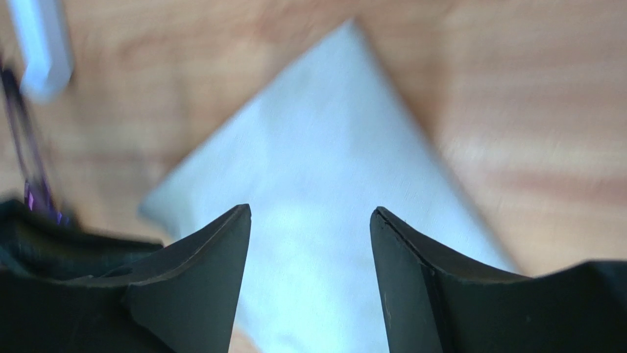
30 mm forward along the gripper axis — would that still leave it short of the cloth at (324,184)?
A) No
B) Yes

B)

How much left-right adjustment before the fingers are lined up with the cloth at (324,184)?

right by 12 mm

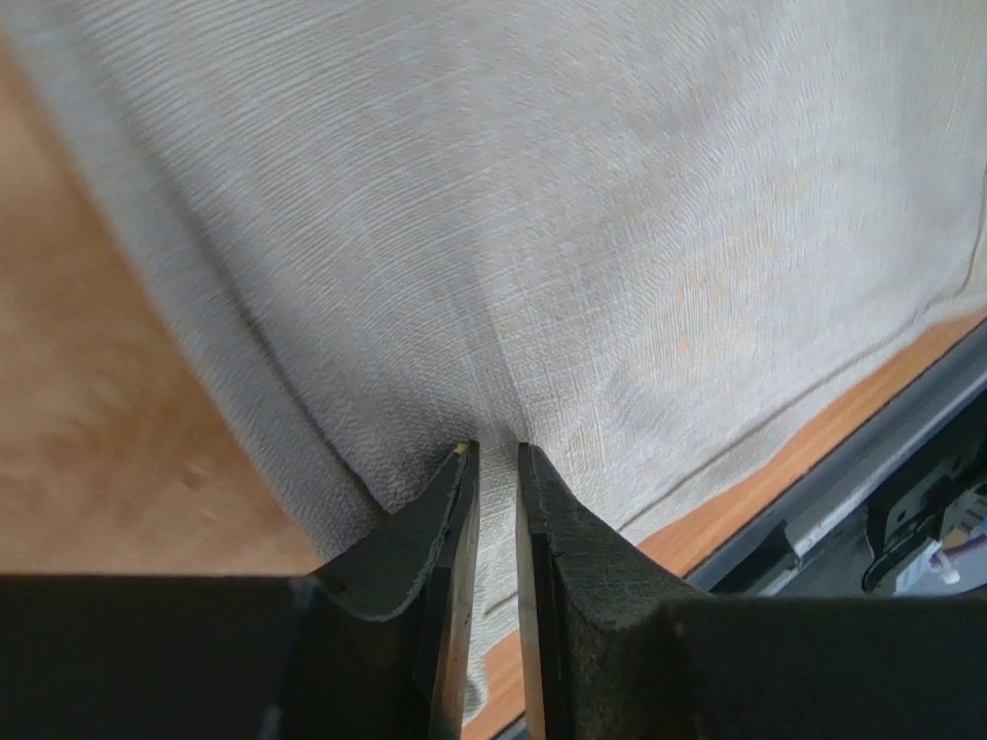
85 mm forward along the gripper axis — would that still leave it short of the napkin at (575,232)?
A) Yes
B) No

B)

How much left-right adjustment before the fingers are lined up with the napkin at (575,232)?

right by 17 mm

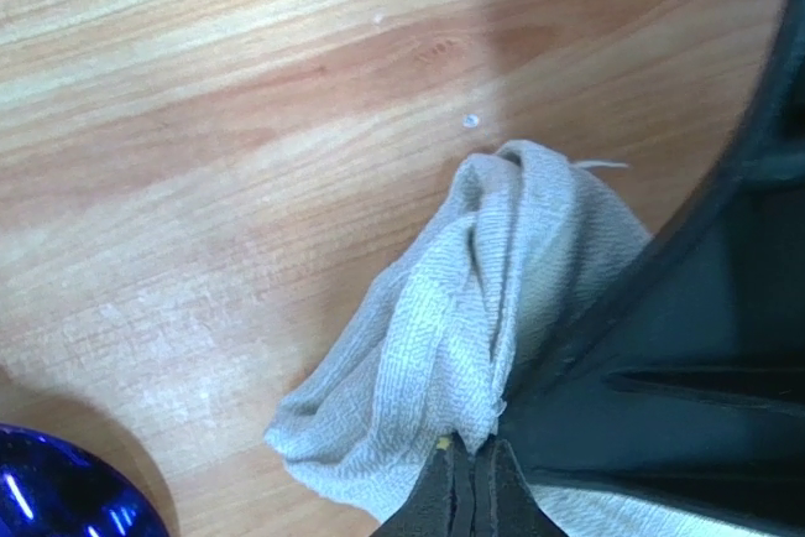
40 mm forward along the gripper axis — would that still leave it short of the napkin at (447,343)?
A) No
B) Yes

A)

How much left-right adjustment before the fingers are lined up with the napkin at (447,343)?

left by 5 mm

